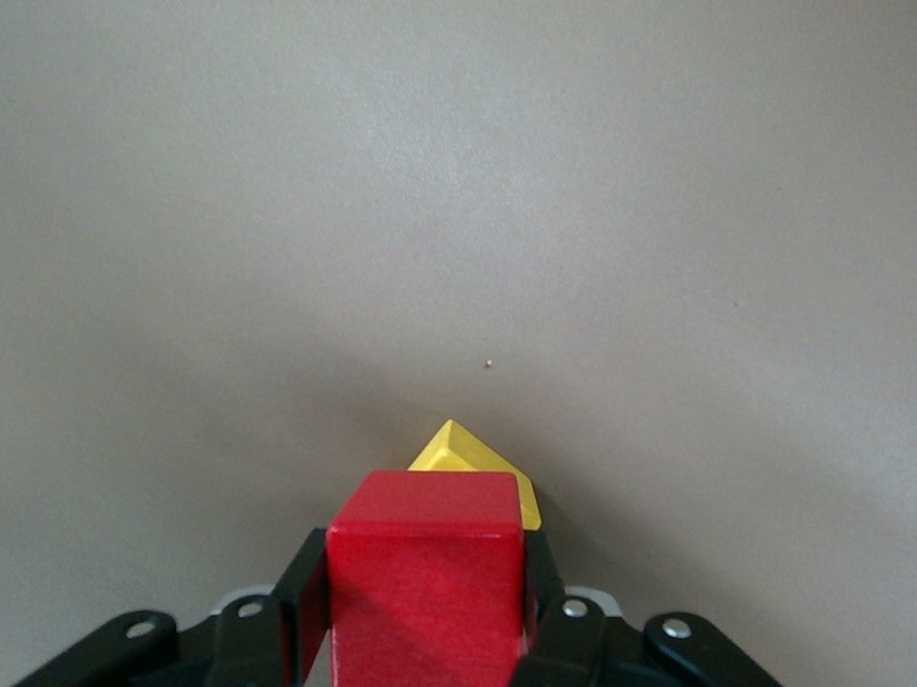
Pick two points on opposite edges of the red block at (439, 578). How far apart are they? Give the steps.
True span ≈ 4.7 cm
Opposite edges: (330, 578), (522, 578)
Span in pixels = 522 - 330 = 192 px
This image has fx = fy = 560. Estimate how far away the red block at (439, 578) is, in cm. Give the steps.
Distance = focal length * true span / span in pixels = 560 * 4.7 / 192 = 13.7 cm
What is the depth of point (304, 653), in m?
0.126
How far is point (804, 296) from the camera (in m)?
0.246
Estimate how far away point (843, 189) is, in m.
0.240
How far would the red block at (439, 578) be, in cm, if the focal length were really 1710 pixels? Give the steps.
Distance = focal length * true span / span in pixels = 1710 * 4.7 / 192 = 41.9 cm
